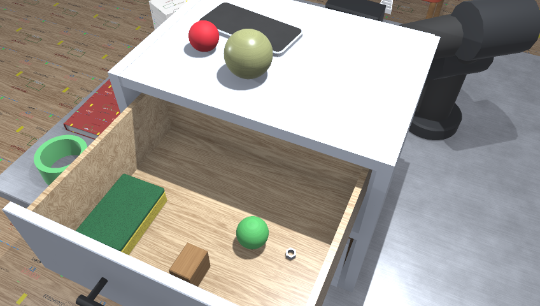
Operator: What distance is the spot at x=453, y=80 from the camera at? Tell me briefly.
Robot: 88.3 cm from the camera.
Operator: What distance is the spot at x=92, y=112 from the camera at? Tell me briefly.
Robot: 99.4 cm from the camera.
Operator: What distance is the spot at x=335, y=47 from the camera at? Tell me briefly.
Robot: 65.2 cm from the camera.
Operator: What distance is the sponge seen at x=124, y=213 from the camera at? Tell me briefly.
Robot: 59.8 cm from the camera.
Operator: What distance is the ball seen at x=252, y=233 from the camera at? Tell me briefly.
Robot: 56.9 cm from the camera.
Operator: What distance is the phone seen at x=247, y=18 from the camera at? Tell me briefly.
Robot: 68.6 cm from the camera.
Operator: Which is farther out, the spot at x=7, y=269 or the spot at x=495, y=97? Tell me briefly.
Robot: I'd go with the spot at x=7, y=269.
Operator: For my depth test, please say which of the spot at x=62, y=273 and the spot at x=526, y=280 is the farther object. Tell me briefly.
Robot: The spot at x=526, y=280 is farther.
